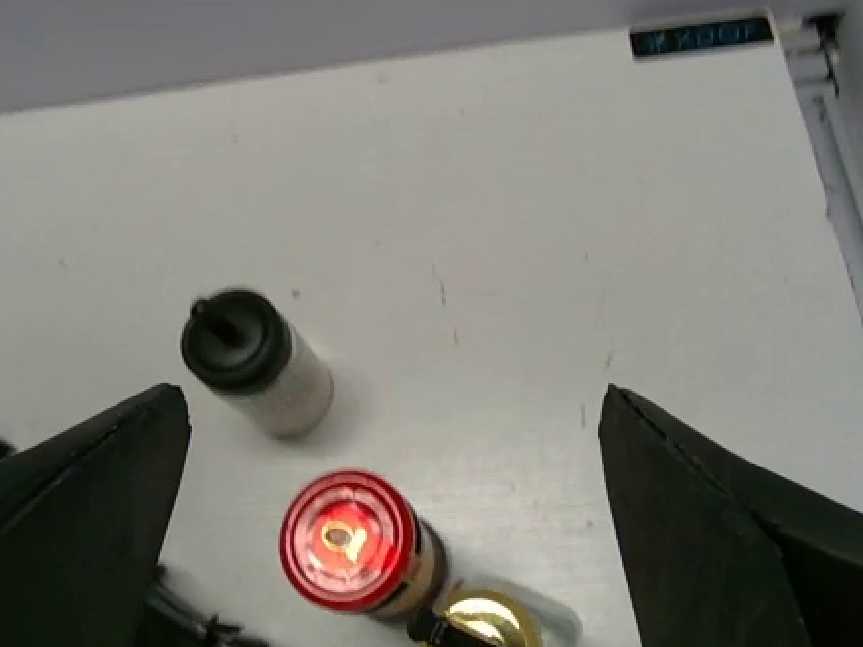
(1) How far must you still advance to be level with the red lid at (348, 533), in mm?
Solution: 71 mm more.
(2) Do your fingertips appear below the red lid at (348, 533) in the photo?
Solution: No.
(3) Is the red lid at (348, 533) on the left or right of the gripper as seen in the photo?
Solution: My answer: left.
